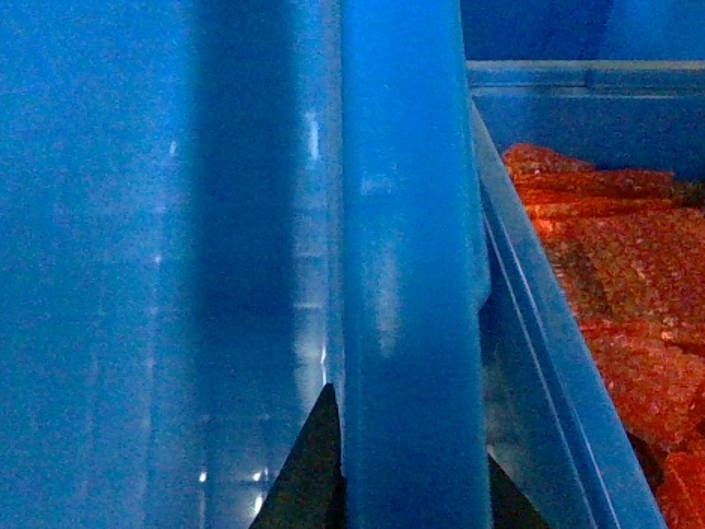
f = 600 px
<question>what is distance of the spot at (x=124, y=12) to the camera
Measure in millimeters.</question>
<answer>approximately 269 mm</answer>
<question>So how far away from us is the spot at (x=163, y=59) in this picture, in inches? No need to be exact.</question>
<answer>approximately 10 in</answer>
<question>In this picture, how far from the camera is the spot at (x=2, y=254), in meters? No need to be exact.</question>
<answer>approximately 0.23 m</answer>
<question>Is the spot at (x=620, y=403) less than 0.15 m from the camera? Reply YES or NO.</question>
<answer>NO</answer>
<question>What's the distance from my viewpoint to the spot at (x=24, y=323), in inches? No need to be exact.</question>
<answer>approximately 9 in</answer>
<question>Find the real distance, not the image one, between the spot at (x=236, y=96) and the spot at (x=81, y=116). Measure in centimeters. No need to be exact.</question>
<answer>approximately 7 cm</answer>
